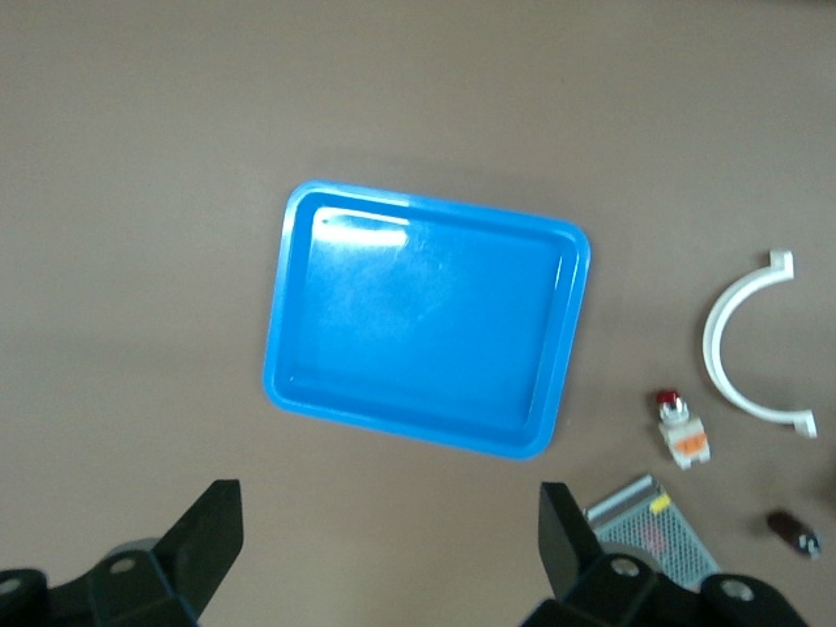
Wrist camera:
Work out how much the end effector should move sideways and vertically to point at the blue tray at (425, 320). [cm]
1.3 cm to the right and 2.4 cm up to line up with the blue tray.

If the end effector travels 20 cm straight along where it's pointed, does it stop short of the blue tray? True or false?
True

